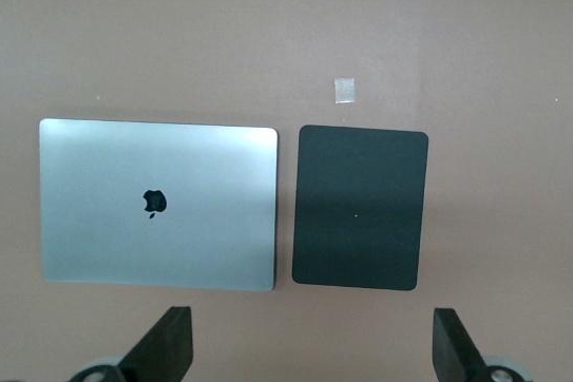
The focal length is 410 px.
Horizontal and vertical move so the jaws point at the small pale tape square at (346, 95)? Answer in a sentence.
Move 19 millimetres right and 116 millimetres up to align with the small pale tape square at (346, 95).
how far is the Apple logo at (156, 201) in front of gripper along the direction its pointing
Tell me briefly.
354 millimetres along the approach axis.
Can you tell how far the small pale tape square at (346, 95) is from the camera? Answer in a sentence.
It's roughly 513 millimetres from the lens.
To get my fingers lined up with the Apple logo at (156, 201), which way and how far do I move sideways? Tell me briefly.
222 millimetres left.
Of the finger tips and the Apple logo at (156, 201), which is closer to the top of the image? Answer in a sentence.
The Apple logo at (156, 201) is nearer the top of the image than the finger tips.
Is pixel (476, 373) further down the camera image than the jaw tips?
Yes.
